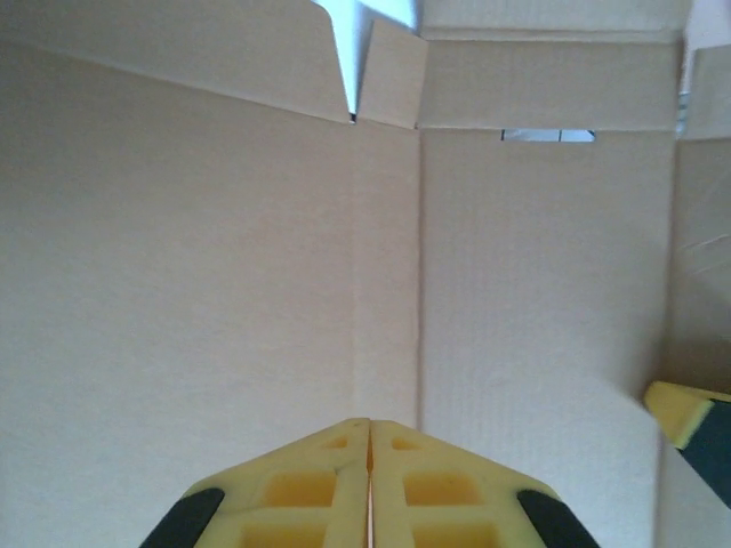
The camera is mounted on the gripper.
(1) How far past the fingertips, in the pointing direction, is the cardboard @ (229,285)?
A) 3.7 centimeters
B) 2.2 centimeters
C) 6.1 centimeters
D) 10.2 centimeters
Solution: D) 10.2 centimeters
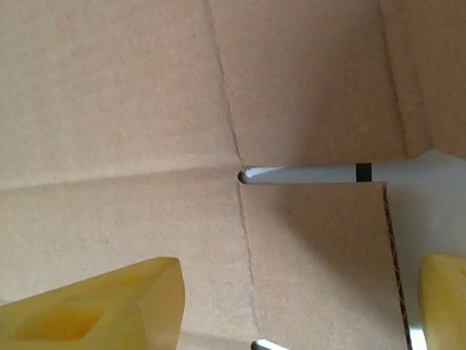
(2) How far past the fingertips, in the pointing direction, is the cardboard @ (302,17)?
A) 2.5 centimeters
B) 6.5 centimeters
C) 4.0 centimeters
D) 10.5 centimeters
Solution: C) 4.0 centimeters
